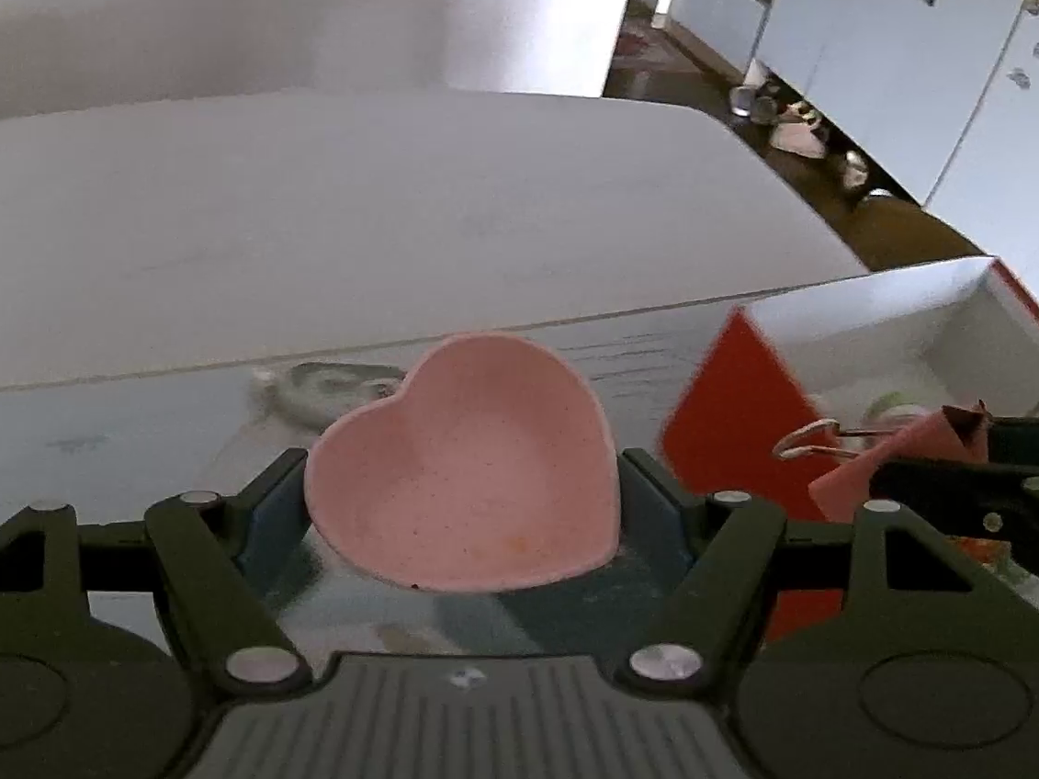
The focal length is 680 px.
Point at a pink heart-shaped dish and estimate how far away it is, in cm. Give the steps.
Location: (462, 494)
Edges: (305, 476), (616, 452)
Apparent size = sqrt((616 - 305)^2 + (476 - 452)^2) = 312 px
Real size: about 6.0 cm
Depth = focal length * real size / apparent size = 680 * 6.0 / 312 = 13.1 cm
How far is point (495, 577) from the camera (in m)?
0.120
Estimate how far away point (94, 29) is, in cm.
92.4
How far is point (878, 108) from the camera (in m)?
1.921
